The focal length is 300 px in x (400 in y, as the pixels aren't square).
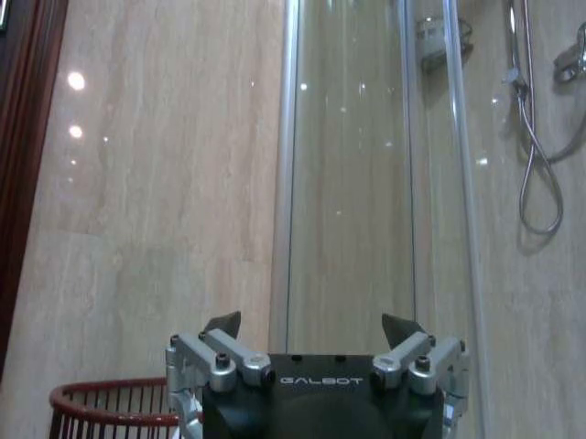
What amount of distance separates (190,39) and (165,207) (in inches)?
12.89

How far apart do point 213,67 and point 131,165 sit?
0.29 meters

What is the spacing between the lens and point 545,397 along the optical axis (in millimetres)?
952

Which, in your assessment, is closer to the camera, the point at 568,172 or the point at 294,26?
the point at 294,26

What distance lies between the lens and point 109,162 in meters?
0.60

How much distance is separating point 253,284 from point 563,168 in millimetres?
1078

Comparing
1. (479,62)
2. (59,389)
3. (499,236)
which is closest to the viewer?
(59,389)

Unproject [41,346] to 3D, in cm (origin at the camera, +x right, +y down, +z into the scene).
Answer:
(-43.6, 15.7, 50.3)

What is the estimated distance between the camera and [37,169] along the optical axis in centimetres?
51.0

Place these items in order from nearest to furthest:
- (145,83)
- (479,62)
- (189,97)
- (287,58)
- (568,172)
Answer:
(145,83) → (189,97) → (287,58) → (568,172) → (479,62)

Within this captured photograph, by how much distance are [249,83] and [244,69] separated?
0.03 m

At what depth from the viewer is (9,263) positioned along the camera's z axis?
1.569ft

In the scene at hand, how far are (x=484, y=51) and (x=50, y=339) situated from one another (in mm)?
1592

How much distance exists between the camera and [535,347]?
0.99 metres

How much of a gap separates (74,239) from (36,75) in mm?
230

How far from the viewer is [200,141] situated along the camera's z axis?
0.71m

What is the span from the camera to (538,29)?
1.10m

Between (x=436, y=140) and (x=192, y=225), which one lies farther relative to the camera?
(x=192, y=225)

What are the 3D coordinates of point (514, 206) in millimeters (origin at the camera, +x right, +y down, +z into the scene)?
(811, -49, 1091)

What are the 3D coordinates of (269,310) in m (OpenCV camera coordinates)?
(-0.070, 0.170, 0.774)

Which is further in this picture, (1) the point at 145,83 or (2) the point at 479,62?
(2) the point at 479,62

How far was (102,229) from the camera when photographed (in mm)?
575

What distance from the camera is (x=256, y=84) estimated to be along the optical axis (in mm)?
834
